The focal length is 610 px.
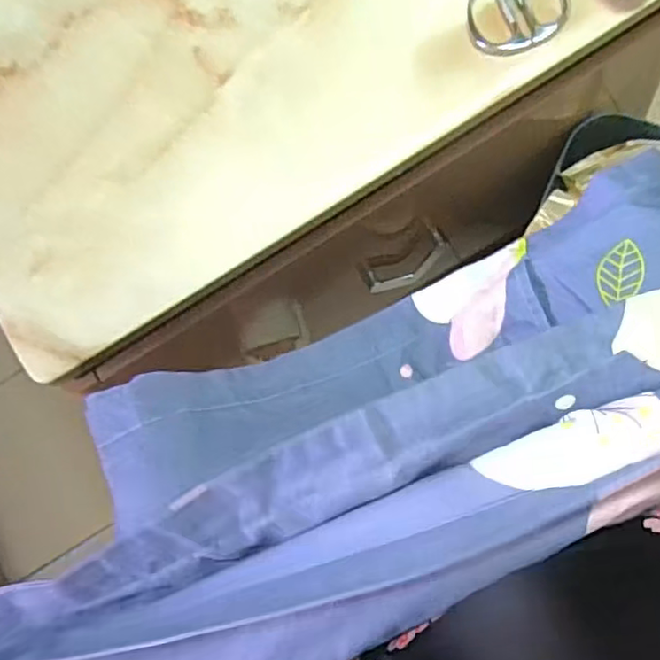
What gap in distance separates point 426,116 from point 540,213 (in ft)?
0.591

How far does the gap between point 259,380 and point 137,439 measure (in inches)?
4.16

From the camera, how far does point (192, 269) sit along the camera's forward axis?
629 mm

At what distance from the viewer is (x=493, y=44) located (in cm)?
58.6

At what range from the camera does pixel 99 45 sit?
693mm

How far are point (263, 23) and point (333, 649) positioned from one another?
1.812 feet

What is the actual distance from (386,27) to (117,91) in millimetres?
259

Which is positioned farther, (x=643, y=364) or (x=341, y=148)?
(x=341, y=148)

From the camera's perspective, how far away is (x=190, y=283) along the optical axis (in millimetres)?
629

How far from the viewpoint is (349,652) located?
370mm

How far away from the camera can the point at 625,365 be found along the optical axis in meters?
0.315

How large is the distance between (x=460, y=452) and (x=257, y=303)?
2.300 ft

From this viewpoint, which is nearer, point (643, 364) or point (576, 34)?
point (643, 364)

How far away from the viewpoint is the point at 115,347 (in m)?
0.621

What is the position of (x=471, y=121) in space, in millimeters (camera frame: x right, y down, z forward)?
(135, -184, 588)

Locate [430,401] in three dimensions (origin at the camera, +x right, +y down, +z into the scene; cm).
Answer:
(5.7, 4.1, 33.4)

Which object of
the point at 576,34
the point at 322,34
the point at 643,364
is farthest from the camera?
the point at 322,34

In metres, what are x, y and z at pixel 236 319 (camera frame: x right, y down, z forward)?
(-0.132, -0.005, 1.003)

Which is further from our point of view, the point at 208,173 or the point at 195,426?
the point at 208,173

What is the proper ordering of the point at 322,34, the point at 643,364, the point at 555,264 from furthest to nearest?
the point at 322,34 > the point at 555,264 > the point at 643,364

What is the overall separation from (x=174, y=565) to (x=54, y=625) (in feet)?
0.317

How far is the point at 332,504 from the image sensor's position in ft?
1.177

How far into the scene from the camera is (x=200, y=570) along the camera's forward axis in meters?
0.385
